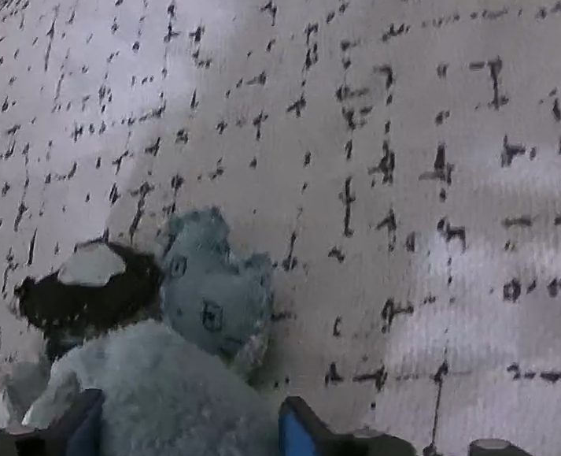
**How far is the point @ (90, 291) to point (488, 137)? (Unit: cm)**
15.1 centimeters

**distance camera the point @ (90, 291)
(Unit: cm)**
21.2 centimeters

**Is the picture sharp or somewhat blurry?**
Somewhat blurry

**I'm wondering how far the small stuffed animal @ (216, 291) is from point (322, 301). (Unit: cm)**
3.5 centimeters

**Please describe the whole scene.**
Some soft, plush-looking items, mostly pale blue with one dark and white, are grouped at the lower left. They rest on a pale cloth covered in rows of broken black marks. Dark parts that look like the gripper show along the bottom edge.

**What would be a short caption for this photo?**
Soft toys on patterned fabric

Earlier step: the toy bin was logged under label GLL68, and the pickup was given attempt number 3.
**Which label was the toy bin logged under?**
GLL68

